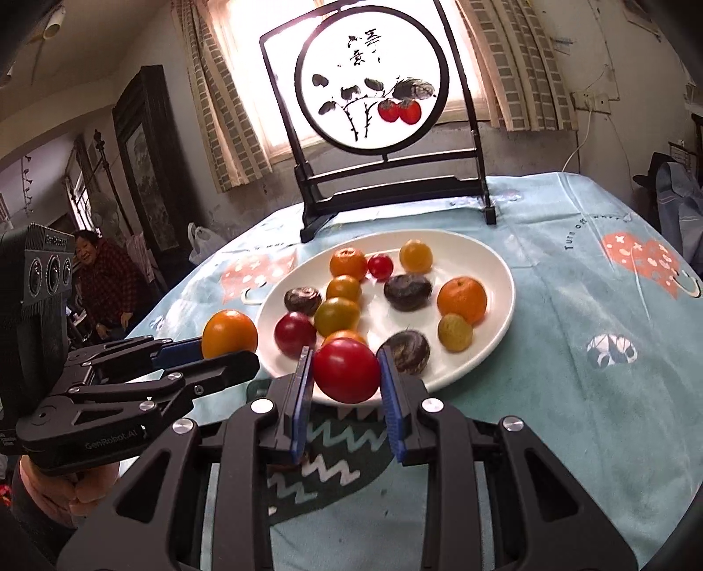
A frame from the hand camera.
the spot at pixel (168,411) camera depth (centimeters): 8.5
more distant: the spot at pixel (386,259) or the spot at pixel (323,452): spot at pixel (386,259)
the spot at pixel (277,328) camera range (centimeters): 23.8
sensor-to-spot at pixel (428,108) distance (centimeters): 35.8
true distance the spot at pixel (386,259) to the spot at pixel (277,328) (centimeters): 14.6
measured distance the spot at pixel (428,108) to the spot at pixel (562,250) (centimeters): 29.9
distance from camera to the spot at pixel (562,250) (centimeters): 25.2
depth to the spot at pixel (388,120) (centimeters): 40.6
